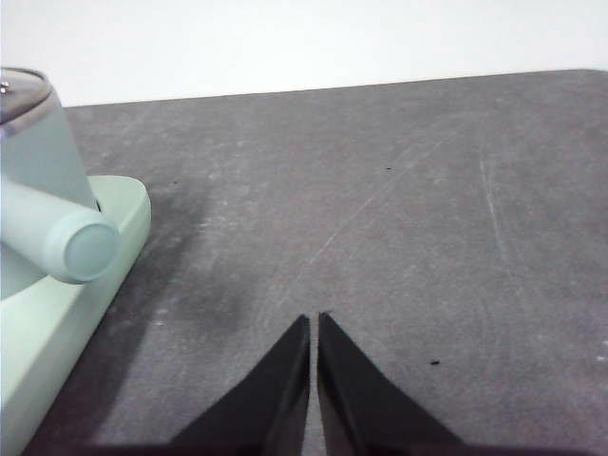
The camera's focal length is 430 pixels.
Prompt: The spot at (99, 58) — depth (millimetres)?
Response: Roughly 663 mm from the viewpoint.

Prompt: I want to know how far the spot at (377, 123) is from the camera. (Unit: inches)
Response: Looks like 22 in.

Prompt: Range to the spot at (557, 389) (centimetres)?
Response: 23 cm.

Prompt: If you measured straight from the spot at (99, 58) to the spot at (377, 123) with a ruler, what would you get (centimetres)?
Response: About 44 cm apart.

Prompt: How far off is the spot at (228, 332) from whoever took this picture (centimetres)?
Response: About 28 cm.

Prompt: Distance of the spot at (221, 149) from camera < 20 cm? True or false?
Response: False

